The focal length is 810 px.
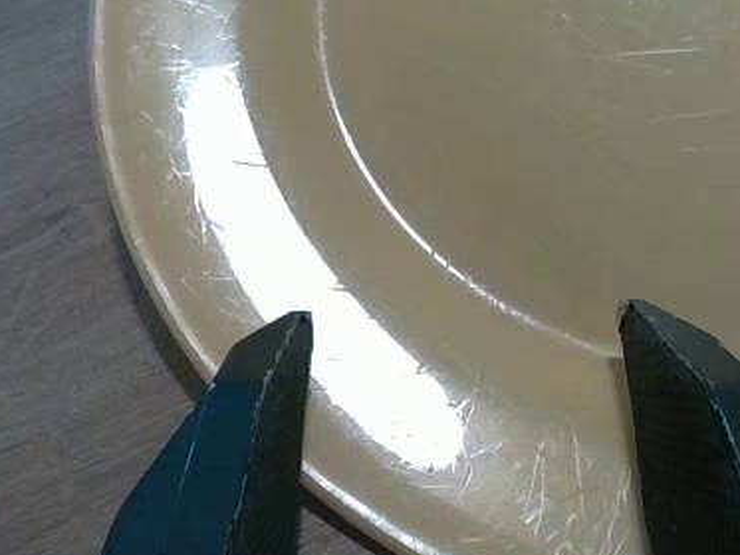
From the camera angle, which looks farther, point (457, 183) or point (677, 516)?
point (457, 183)

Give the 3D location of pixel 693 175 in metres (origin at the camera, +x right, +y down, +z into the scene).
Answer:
(0.046, -0.014, 0.112)

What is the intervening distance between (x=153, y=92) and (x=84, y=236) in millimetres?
29

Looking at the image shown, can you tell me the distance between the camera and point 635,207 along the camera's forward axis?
11.2cm

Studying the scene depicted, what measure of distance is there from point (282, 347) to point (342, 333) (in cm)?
1.5

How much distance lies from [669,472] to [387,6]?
0.080m

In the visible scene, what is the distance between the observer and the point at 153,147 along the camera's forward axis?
0.117m

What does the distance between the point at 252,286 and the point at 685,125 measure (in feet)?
0.214

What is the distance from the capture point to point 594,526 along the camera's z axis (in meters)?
0.096

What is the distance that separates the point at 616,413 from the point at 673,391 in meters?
0.016

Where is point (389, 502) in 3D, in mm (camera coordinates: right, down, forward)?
(2, 27, 98)

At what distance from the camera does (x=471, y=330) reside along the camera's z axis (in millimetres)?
110

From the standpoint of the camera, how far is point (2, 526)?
0.115 metres

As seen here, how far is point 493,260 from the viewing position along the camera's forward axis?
0.376 feet

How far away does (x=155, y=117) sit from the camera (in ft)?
0.388

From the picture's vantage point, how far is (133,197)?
114mm

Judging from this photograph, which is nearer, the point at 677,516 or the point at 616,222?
the point at 677,516

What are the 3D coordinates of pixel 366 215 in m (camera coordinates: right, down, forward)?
(-0.001, -0.009, 0.116)

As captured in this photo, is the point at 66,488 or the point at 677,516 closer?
the point at 677,516

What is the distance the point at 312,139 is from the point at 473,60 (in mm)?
27

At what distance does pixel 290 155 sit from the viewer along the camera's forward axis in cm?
11.7
